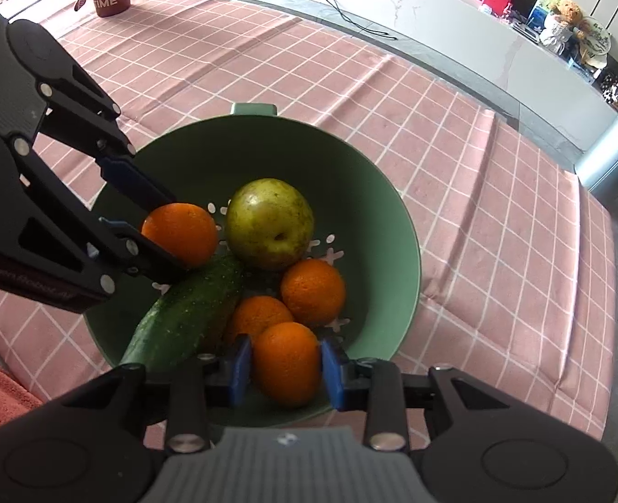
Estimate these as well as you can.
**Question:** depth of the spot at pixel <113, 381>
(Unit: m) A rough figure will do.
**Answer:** It's about 0.07 metres away.

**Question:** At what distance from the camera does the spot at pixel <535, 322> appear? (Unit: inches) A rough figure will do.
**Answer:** Maybe 11 inches.

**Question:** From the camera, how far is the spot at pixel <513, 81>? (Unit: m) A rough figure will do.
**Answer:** Depth: 1.22 metres.

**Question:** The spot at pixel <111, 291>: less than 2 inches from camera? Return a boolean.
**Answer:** false

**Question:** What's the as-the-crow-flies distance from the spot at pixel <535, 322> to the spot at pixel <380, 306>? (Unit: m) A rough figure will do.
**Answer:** They're about 0.19 metres apart.

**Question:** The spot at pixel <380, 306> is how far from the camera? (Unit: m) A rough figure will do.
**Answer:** Looks like 0.21 metres.

